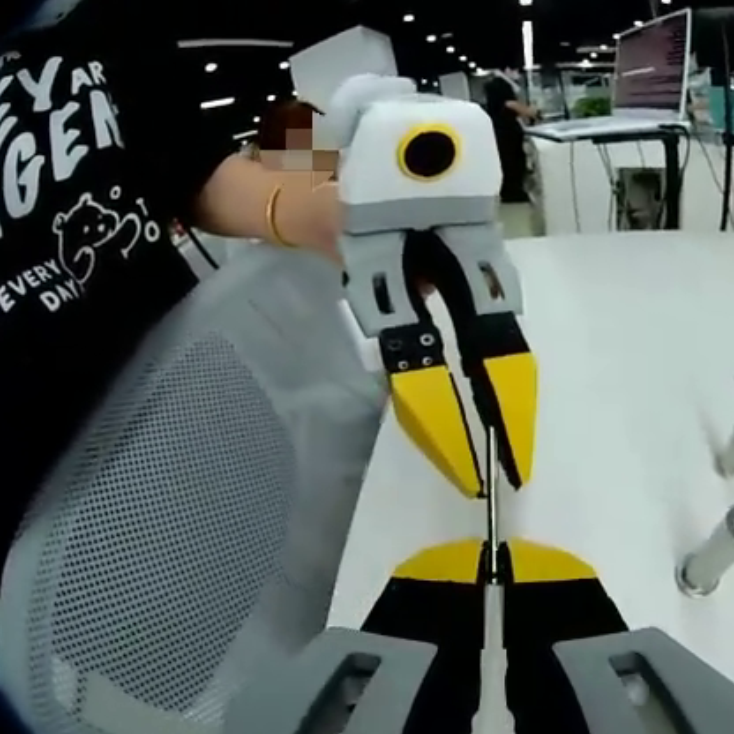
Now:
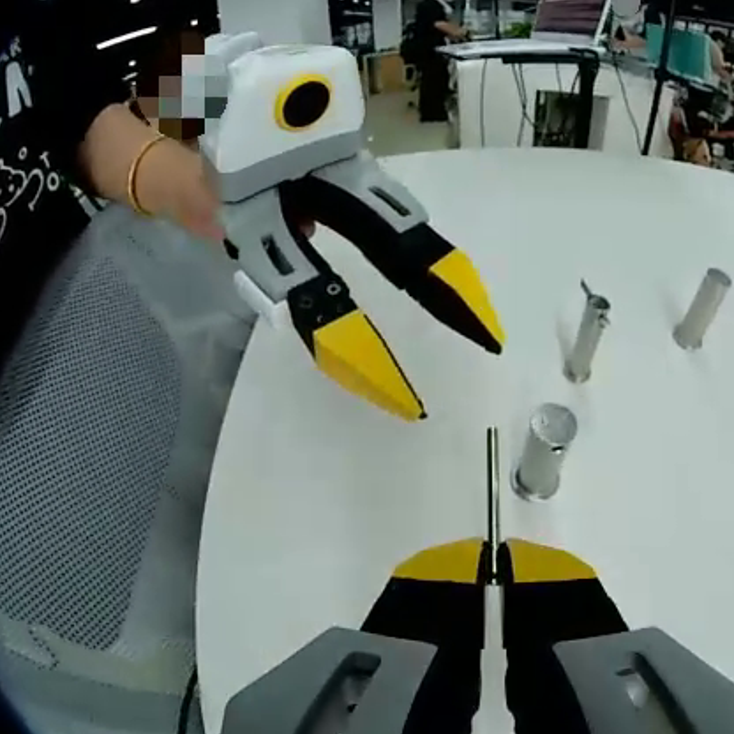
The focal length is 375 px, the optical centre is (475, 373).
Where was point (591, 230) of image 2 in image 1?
[713, 316]
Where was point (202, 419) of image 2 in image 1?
[314, 501]
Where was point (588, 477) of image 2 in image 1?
out of view
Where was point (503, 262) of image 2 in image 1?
[639, 354]
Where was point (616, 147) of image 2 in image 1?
[696, 220]
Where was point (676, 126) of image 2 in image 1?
out of view
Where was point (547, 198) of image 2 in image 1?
[666, 284]
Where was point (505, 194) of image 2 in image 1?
[625, 282]
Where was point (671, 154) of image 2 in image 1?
out of view
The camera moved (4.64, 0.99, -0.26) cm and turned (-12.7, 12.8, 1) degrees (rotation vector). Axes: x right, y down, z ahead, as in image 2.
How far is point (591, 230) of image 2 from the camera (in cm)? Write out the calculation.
In image 1: (713, 316)
Lens distortion: too large to triangulate
Depth by eye ≈ 34.9 cm
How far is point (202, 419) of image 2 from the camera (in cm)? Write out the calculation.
In image 1: (314, 501)
Lens distortion: too large to triangulate
Depth by eye ≈ 26.3 cm
